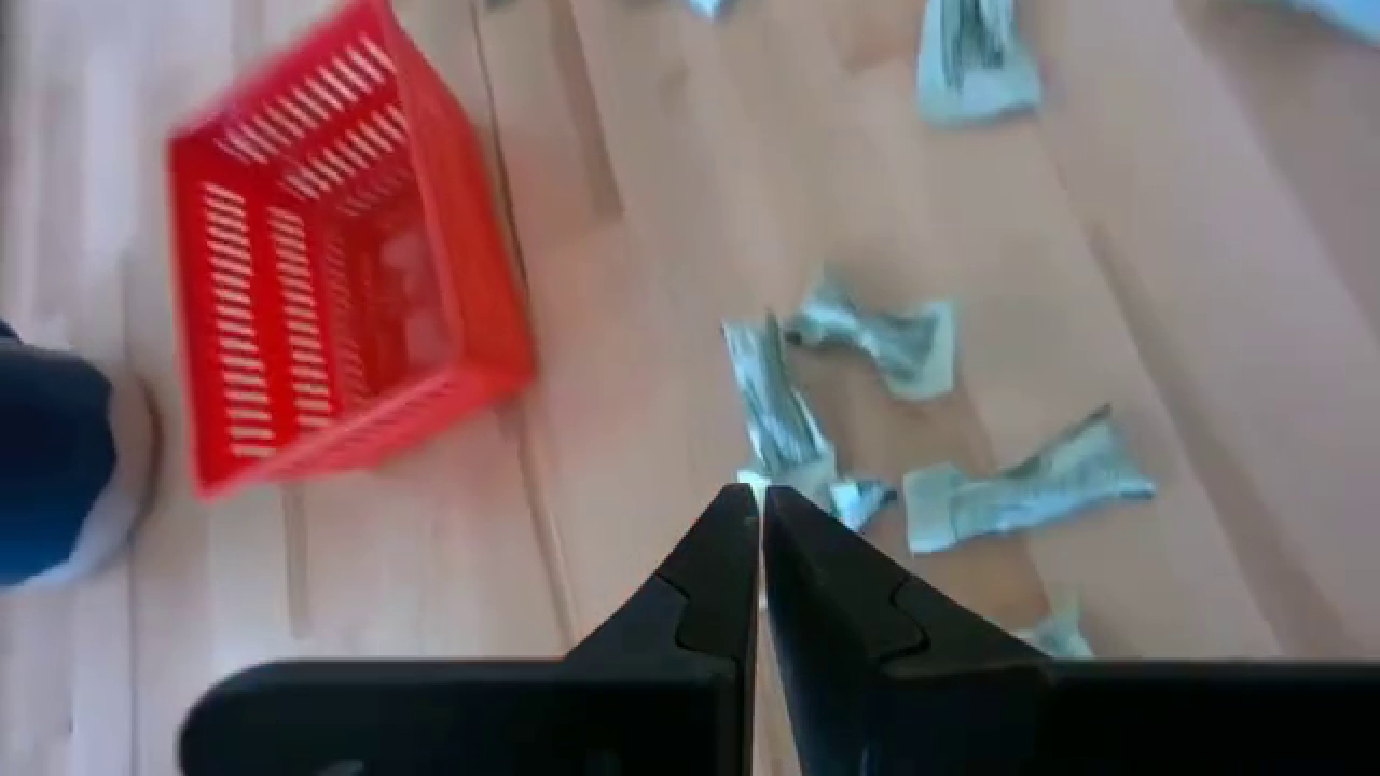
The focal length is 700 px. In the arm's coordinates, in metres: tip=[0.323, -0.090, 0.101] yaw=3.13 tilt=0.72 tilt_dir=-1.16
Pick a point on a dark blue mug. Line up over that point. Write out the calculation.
Dark blue mug: pixel (78, 434)
Where the gripper would land: (851, 557)
Gap right in the image ≈ -0.306 m
Gap up in the image ≈ 0.055 m
Image right, in the arm's axes = (cos(yaw), sin(yaw)) = (cos(3.13), sin(3.13)) = (-1.000, 0.012)
Image up, in the arm's axes = (-sin(yaw), cos(yaw)) = (-0.012, -1.000)
Move = gap right × image right + gap up × image up = -0.306 × (-1.000, 0.012) + 0.055 × (-0.012, -1.000) = (0.305, -0.059) m
Goal = tip + move = (0.323, -0.090) + (0.305, -0.059) = (0.628, -0.149) m
Length of the move = √(0.305² + (-0.059)²) = 0.311 m
Already lined up (within 0.02 m)? 0.311 ≥ 0.02, so no
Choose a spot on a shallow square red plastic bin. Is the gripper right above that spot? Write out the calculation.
Shallow square red plastic bin: pixel (356, 337)
Where the gripper would land: (851, 557)
Gap right in the image ≈ -0.191 m
Gap up in the image ≈ 0.092 m
Image right, in the arm's axes = (cos(yaw), sin(yaw)) = (cos(3.13), sin(3.13)) = (-1.000, 0.012)
Image up, in the arm's axes = (-sin(yaw), cos(yaw)) = (-0.012, -1.000)
Move = gap right × image right + gap up × image up = -0.191 × (-1.000, 0.012) + 0.092 × (-0.012, -1.000) = (0.190, -0.094) m
Goal = tip + move = (0.323, -0.090) + (0.190, -0.094) = (0.513, -0.184) m
Length of the move = √(0.190² + (-0.094)²) = 0.212 m
Lined up (within 0.02 m)? 0.212 ≥ 0.02, so no
